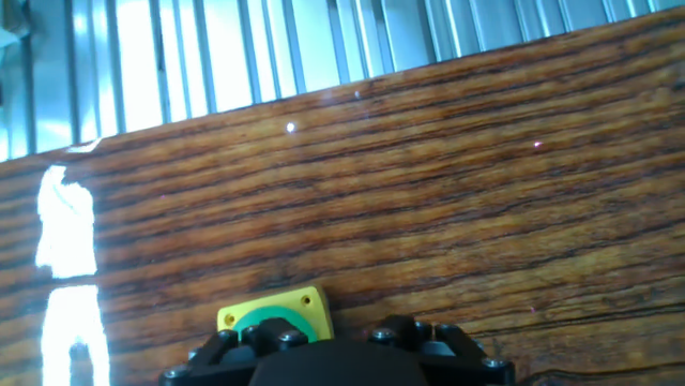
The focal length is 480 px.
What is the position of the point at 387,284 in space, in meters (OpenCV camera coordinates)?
(0.034, 0.077, 0.391)

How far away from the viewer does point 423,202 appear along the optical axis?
1.317ft

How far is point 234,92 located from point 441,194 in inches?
7.82

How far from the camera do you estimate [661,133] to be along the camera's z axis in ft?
1.333

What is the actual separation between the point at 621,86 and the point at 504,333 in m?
0.231

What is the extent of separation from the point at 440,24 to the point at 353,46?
0.080 m

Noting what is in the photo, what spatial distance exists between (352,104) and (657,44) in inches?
10.60

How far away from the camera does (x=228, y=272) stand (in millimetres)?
395

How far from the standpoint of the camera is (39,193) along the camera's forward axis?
409mm

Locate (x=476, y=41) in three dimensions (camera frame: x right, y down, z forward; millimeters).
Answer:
(115, -129, 427)

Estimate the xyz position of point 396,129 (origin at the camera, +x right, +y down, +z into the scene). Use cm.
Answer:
(4.3, -5.1, 41.2)

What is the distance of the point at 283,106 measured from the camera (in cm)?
41.8

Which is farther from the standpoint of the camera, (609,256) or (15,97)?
(15,97)

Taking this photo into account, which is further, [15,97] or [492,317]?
[15,97]

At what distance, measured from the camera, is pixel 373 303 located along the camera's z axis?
0.388m

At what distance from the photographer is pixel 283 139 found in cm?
41.3

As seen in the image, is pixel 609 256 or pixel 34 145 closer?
pixel 609 256

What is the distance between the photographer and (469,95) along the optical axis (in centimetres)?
41.6

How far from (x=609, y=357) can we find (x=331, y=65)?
0.327 meters

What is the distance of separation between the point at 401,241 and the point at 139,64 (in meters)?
0.277

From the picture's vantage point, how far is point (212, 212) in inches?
15.88
